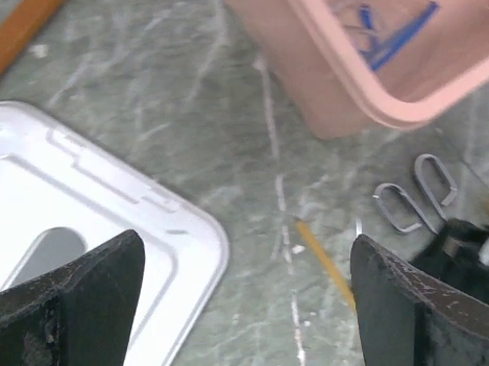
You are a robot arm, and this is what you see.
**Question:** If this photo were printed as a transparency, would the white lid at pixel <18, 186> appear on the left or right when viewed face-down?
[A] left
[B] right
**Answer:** B

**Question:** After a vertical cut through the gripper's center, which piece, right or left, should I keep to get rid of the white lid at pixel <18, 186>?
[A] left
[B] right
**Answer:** B

